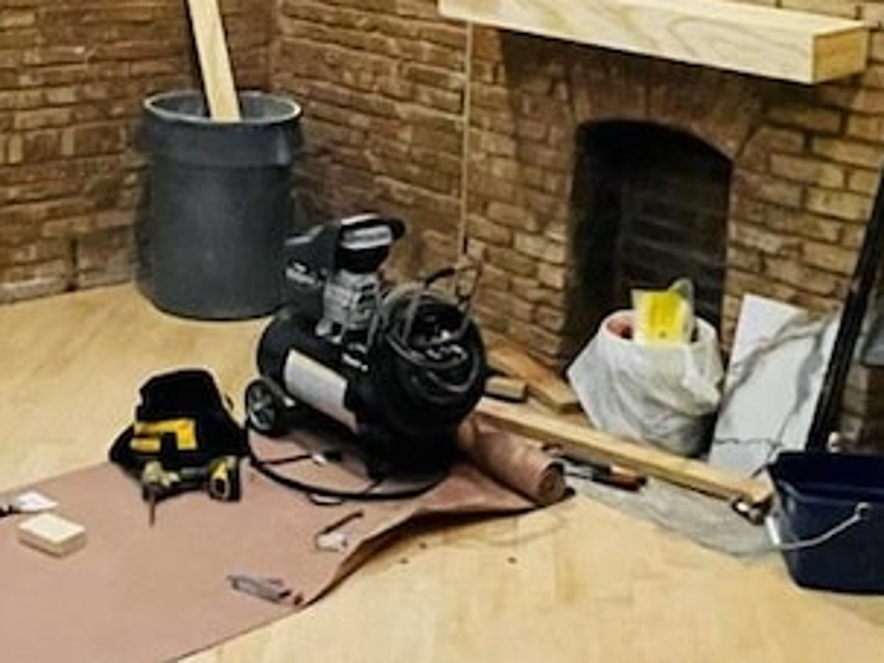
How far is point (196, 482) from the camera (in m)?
3.680
